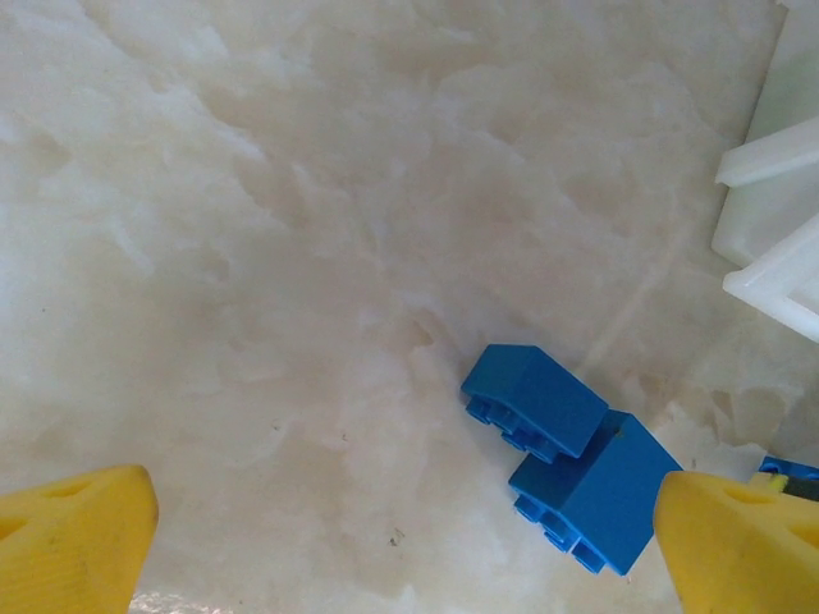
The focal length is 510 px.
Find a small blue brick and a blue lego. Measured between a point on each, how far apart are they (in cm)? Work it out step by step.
Small blue brick: pixel (547, 412), depth: about 14.6 cm
Blue lego: pixel (772, 466), depth: about 20.0 cm
Difference in the image plane: about 11.2 cm
Depth difference = 20.0 - 14.6 = 5.4 cm
Straight-line distance = sqrt(difference in the image plane^2 + depth difference^2) = sqrt(11.2^2 + 5.4^2) = 12.4 cm
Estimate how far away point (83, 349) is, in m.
0.142
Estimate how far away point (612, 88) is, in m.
0.196
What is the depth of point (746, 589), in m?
0.071
